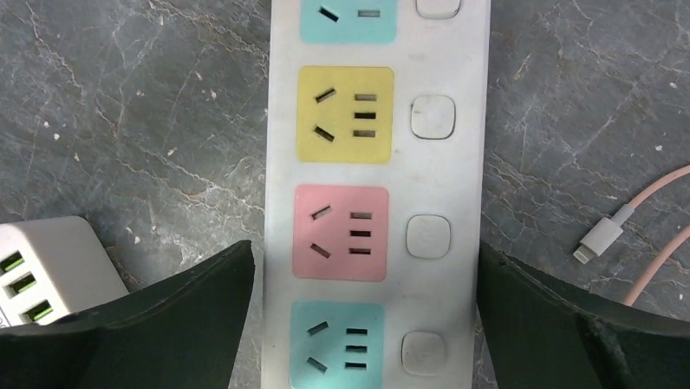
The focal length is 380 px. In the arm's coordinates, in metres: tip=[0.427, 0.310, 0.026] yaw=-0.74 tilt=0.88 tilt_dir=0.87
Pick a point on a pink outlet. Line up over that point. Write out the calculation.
Pink outlet: at (341, 217)
Where the gripper would land: (361, 247)
Offset right in the picture ~ -0.006 m
Offset up in the picture ~ 0.012 m
Picture right, in the arm's axes = (cos(yaw), sin(yaw)) = (cos(-0.74), sin(-0.74)) = (0.738, -0.674)
Picture up, in the arm's axes = (-sin(yaw), cos(yaw)) = (0.674, 0.738)
Move = offset right * picture right + offset up * picture up = -0.006 * (0.738, -0.674) + 0.012 * (0.674, 0.738) = (0.004, 0.013) m
Target = tip + move = (0.427, 0.310) + (0.004, 0.013) = (0.431, 0.323) m
Distance to move = sqrt(0.004**2 + 0.013**2) = 0.014 m
Lined up before moving (within 0.02 m)? 0.014 < 0.02, so yes
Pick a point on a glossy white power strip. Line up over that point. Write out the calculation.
Glossy white power strip: at (435, 54)
Where the gripper would land: (361, 247)
Offset right in the picture ~ 0.026 m
Offset up in the picture ~ 0.068 m
Picture right, in the arm's axes = (cos(yaw), sin(yaw)) = (cos(-0.74), sin(-0.74)) = (0.738, -0.674)
Picture up, in the arm's axes = (-sin(yaw), cos(yaw)) = (0.674, 0.738)
Move = offset right * picture right + offset up * picture up = 0.026 * (0.738, -0.674) + 0.068 * (0.674, 0.738) = (0.065, 0.033) m
Target = tip + move = (0.427, 0.310) + (0.065, 0.033) = (0.492, 0.343) m
Distance to move = sqrt(0.065**2 + 0.033**2) = 0.073 m
Lined up before moving (within 0.02 m)? 0.073 >= 0.02, so no
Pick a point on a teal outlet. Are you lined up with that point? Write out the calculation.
Teal outlet: at (335, 327)
Where the gripper would land: (361, 247)
Offset right in the picture ~ -0.008 m
Offset up in the picture ~ -0.027 m
Picture right, in the arm's axes = (cos(yaw), sin(yaw)) = (cos(-0.74), sin(-0.74)) = (0.738, -0.674)
Picture up, in the arm's axes = (-sin(yaw), cos(yaw)) = (0.674, 0.738)
Move = offset right * picture right + offset up * picture up = -0.008 * (0.738, -0.674) + (-0.027) * (0.674, 0.738) = (-0.024, -0.015) m
Target = tip + move = (0.427, 0.310) + (-0.024, -0.015) = (0.403, 0.295) m
Distance to move = sqrt((-0.024)**2 + (-0.015)**2) = 0.028 m
Lined up (within 0.02 m)? 0.028 >= 0.02, so no
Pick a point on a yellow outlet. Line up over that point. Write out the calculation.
Yellow outlet: at (345, 93)
Where the gripper would land: (361, 247)
Offset right in the picture ~ -0.005 m
Offset up in the picture ~ 0.055 m
Picture right, in the arm's axes = (cos(yaw), sin(yaw)) = (cos(-0.74), sin(-0.74)) = (0.738, -0.674)
Picture up, in the arm's axes = (-sin(yaw), cos(yaw)) = (0.674, 0.738)
Move = offset right * picture right + offset up * picture up = -0.005 * (0.738, -0.674) + 0.055 * (0.674, 0.738) = (0.033, 0.044) m
Target = tip + move = (0.427, 0.310) + (0.033, 0.044) = (0.460, 0.354) m
Distance to move = sqrt(0.033**2 + 0.044**2) = 0.055 m
Lined up before moving (within 0.02 m)? 0.055 >= 0.02, so no
